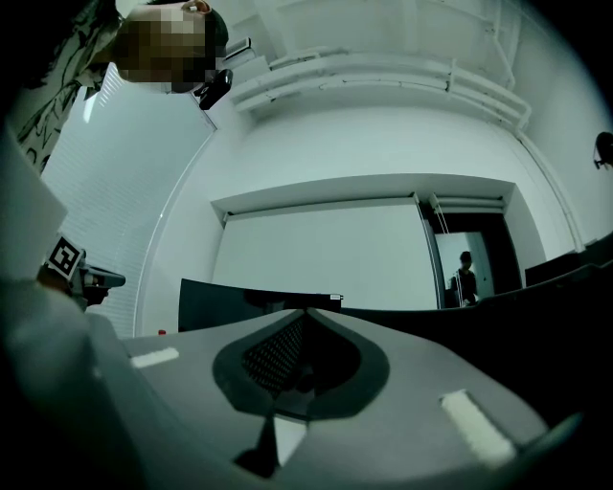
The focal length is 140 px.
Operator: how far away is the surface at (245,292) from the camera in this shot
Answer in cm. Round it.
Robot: 38 centimeters
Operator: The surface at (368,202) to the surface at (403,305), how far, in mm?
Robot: 558 millimeters
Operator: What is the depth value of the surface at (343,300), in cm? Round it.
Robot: 61 centimeters
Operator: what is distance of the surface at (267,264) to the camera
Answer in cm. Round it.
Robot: 77 centimeters
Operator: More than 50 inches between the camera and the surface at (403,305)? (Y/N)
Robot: N
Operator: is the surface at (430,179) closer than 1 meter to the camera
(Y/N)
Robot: Y
